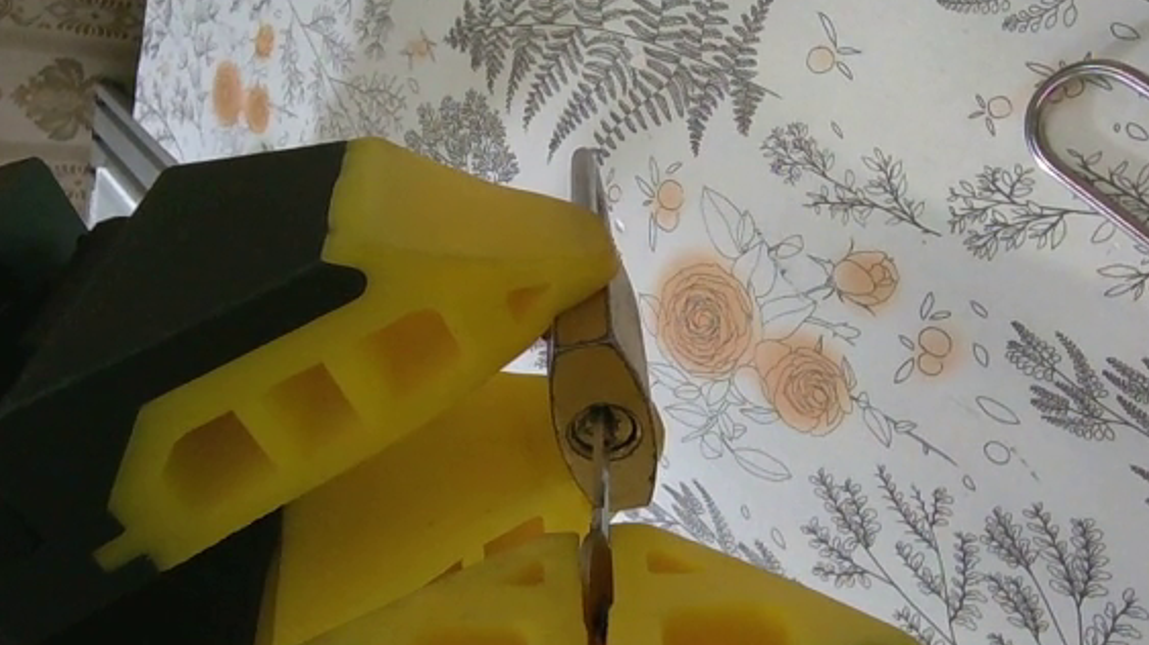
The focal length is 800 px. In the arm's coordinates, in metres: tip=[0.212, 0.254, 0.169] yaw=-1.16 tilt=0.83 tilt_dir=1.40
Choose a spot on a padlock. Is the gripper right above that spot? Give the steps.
Padlock: pixel (609, 378)
Where the gripper would land: (985, 381)
Gap right in the picture: about 0.000 m
Gap up in the picture: about 0.022 m
Picture right, in the arm's axes = (cos(yaw), sin(yaw)) = (cos(-1.16), sin(-1.16)) = (0.399, -0.917)
Picture up, in the arm's axes = (-sin(yaw), cos(yaw)) = (0.917, 0.399)
Move = gap right * picture right + gap up * picture up = 0.000 * (0.399, -0.917) + 0.022 * (0.917, 0.399) = (0.020, 0.009) m
Goal = tip + move = (0.212, 0.254) + (0.020, 0.009) = (0.232, 0.263) m
Length of the move = sqrt(0.020^2 + 0.009^2) = 0.022 m
Lined up (within 0.02 m)? 0.022 >= 0.02, so no
